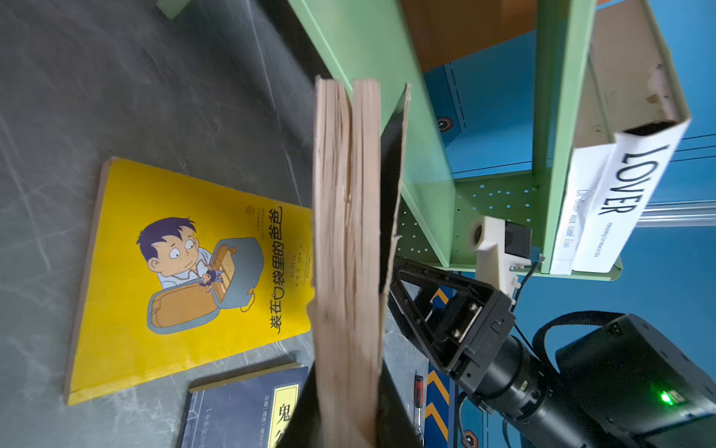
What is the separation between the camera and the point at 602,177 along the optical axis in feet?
0.727

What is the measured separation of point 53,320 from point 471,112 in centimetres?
63.0

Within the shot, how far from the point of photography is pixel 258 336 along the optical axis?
0.257m

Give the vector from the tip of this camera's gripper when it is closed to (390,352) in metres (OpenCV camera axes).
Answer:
(0.088, 0.212, 0.436)

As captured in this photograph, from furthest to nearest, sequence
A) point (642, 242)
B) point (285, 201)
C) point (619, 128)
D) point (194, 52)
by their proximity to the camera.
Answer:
point (642, 242) → point (285, 201) → point (194, 52) → point (619, 128)

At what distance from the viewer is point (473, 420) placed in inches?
27.69

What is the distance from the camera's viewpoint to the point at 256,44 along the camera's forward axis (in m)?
0.284

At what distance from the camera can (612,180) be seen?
0.223 meters

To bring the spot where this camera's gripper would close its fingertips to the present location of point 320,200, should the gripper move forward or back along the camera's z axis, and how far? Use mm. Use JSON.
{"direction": "back", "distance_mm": 23}

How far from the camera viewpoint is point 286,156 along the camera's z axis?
0.315 meters

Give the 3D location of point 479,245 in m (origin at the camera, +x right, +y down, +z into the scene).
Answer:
(0.124, 0.023, 0.238)

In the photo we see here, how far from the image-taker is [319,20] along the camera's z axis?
0.178m

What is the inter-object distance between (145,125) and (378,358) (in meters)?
0.234

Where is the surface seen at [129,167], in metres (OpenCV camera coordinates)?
(-0.151, -0.034, 0.173)

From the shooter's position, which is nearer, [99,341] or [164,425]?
[99,341]

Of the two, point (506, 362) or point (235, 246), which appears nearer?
point (506, 362)

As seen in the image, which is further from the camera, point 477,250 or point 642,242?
point 642,242

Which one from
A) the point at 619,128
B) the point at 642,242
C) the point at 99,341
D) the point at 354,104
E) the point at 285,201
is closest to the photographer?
the point at 354,104

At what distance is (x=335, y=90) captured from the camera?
0.246ft

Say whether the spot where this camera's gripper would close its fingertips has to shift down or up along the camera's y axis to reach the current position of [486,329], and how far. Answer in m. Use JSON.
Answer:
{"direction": "down", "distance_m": 0.021}

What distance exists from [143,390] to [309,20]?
0.281 metres

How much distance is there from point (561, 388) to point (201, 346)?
29.5cm

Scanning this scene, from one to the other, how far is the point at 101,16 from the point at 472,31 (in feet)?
1.464

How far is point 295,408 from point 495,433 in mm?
879

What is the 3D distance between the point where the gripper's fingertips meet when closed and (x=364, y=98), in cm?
8.8

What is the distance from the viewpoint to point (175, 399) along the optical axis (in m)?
0.207

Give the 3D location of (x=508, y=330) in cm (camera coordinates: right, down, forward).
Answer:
(11.6, 7.5, 18.2)
